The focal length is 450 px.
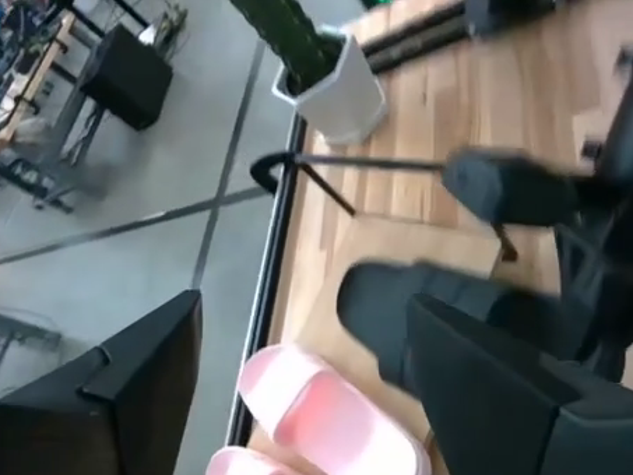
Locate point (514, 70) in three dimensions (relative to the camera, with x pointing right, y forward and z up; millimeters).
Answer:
(270, 647, 229)

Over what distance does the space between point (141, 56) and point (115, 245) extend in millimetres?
1569

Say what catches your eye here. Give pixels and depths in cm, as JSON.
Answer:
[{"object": "held black slide", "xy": [380, 306], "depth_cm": 27.8}]

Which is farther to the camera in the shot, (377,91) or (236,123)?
(236,123)

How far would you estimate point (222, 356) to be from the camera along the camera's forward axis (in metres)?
1.966

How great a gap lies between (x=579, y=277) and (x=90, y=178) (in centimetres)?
418.9

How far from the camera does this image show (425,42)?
756 millimetres

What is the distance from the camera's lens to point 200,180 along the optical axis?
8.974 ft

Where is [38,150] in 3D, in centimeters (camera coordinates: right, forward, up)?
(-214.4, 327.3, 67.6)

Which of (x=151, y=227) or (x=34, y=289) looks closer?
(x=151, y=227)

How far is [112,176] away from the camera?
353.5cm

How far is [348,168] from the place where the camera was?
0.745 meters

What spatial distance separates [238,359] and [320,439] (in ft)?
4.903

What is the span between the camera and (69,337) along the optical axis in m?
2.784

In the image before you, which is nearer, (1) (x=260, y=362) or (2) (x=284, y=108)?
(1) (x=260, y=362)

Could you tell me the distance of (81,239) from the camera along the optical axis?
3.333 meters

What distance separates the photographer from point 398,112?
2.424 feet

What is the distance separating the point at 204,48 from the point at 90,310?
2.277 meters
